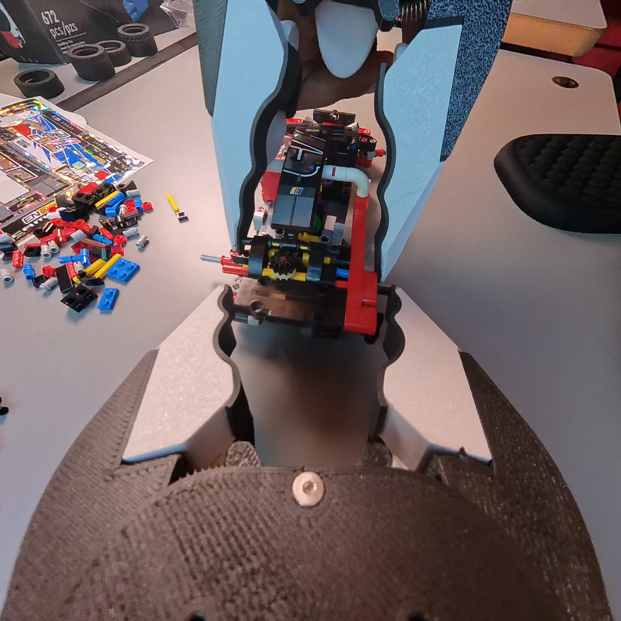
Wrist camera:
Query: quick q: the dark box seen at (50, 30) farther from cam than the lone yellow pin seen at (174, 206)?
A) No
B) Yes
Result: B)
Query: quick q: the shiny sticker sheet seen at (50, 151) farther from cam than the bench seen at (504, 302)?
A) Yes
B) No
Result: A)
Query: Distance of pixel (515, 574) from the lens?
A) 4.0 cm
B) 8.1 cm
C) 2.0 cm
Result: A)
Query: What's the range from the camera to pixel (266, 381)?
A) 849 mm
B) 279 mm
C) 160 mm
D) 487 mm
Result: C)
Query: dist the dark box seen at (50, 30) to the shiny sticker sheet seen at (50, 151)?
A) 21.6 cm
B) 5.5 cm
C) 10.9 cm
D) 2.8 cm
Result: A)
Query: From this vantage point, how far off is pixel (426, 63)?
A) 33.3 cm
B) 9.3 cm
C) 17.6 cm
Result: B)
